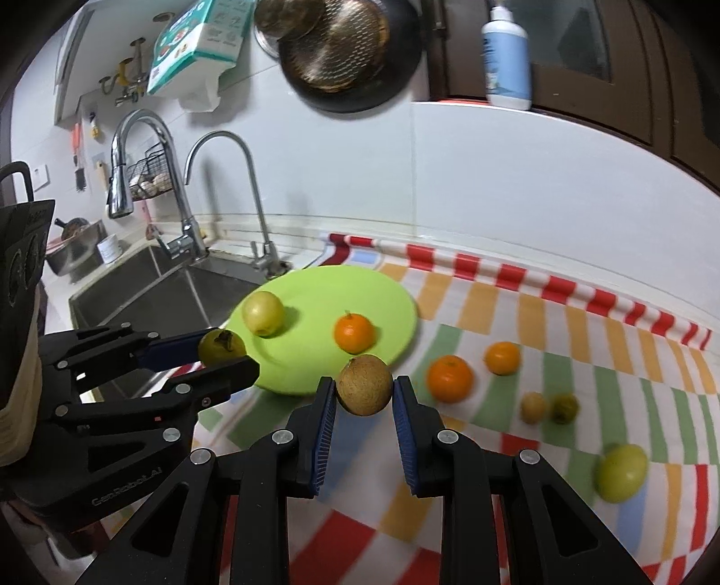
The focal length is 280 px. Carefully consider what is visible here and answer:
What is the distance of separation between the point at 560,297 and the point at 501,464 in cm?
34.9

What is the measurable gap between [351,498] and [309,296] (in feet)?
0.84

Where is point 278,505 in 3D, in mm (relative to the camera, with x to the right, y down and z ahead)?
(-20, 47, 52)

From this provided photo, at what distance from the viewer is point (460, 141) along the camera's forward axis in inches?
11.61

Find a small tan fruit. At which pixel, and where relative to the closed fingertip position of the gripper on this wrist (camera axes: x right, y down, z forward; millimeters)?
(533,407), offset (140, 45, 60)

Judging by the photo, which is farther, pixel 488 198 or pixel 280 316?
pixel 488 198

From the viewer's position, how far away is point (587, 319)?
29.1 cm

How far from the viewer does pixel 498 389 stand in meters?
0.23

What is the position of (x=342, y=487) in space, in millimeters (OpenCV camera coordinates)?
(-16, 131, 173)

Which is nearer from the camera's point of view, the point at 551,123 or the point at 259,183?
the point at 551,123

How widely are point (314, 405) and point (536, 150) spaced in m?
0.36

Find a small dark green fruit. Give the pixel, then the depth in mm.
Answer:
(564, 408), 182 mm

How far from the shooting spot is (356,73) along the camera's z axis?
25.5cm

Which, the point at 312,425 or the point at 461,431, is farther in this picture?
the point at 461,431

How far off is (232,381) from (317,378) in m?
0.12

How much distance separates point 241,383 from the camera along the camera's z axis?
0.14 m

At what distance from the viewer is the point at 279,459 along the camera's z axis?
6.9 cm

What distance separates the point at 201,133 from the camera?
1.552 feet

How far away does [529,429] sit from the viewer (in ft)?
0.63

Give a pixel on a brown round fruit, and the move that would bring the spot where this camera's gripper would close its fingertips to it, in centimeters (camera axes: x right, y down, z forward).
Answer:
(363,384), offset (-0.1, -0.6, -1.7)
